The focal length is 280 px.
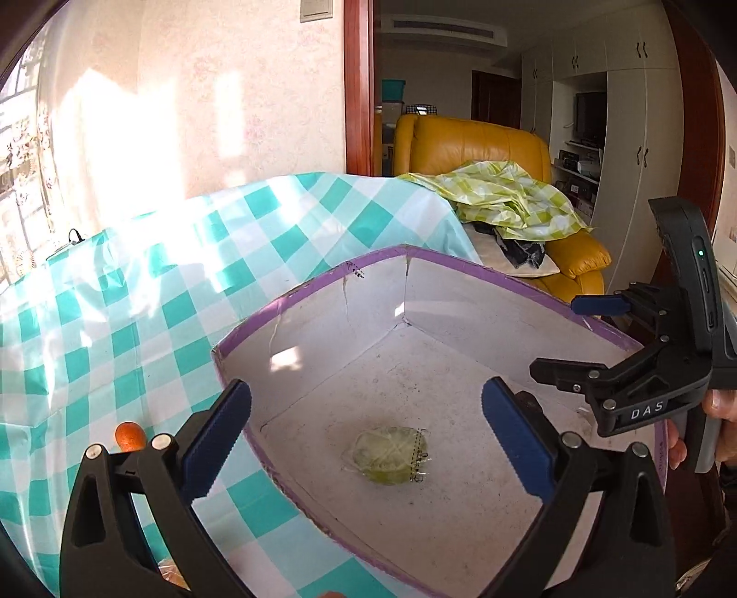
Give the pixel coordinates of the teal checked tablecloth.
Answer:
[115, 322]

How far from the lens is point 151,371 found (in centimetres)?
29.5

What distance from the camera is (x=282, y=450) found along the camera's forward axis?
0.756ft

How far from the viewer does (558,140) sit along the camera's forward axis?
2083 millimetres

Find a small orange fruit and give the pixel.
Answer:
(129, 435)

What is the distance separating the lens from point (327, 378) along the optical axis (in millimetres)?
300

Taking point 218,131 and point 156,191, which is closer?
point 218,131

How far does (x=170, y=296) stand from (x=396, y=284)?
0.375 metres

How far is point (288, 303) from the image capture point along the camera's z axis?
237 mm

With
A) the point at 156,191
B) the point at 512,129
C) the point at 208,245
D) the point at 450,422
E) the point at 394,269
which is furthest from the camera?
the point at 512,129

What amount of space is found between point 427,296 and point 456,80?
15.541 feet

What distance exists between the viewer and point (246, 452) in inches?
8.86

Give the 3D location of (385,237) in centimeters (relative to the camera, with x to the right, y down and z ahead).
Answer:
(2.5, -8.8, 37.5)

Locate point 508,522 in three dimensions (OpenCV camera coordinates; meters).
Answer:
(0.119, 0.186, 0.163)

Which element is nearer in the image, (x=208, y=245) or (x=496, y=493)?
(x=496, y=493)

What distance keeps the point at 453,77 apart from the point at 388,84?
1179mm

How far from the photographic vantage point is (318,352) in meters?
0.284

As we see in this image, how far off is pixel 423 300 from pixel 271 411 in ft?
0.705

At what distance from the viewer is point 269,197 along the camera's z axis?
494 mm
